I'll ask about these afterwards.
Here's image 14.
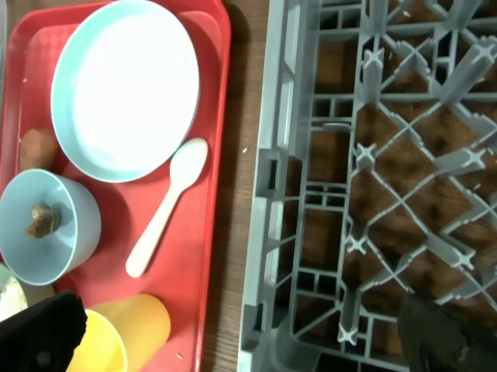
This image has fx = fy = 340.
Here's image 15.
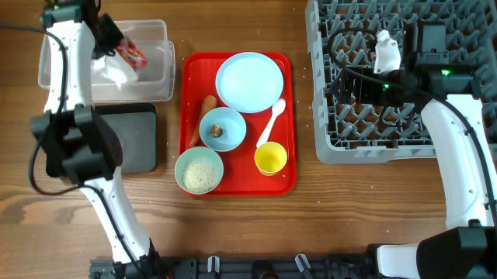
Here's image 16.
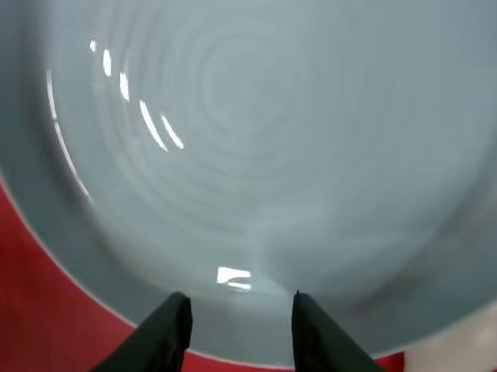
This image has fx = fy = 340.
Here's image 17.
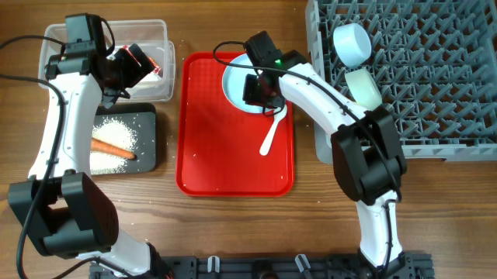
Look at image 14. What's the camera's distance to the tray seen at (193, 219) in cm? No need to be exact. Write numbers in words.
thirty-three centimetres
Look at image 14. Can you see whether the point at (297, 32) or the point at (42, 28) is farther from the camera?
the point at (42, 28)
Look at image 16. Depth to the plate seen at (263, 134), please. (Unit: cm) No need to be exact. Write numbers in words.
eleven centimetres
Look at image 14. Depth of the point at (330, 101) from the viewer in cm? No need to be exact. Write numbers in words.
twenty-seven centimetres
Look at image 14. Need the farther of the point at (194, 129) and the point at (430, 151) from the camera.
the point at (194, 129)
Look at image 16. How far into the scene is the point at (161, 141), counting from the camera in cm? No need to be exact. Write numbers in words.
twelve centimetres
